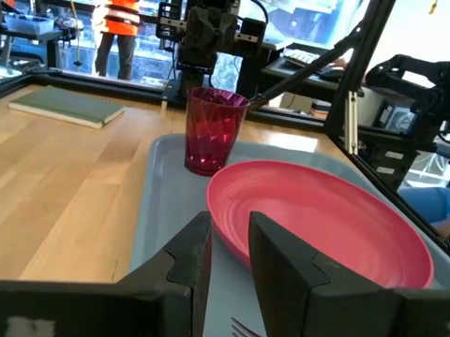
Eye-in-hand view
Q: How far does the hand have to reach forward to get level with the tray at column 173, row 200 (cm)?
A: 27
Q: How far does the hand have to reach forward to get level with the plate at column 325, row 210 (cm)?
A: 30
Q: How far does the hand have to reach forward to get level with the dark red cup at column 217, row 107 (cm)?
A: 31
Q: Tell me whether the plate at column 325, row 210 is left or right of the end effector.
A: right
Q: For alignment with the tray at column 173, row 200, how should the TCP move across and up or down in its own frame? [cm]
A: left by 5, then down by 12
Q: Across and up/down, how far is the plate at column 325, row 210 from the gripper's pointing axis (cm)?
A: right by 17, then down by 15
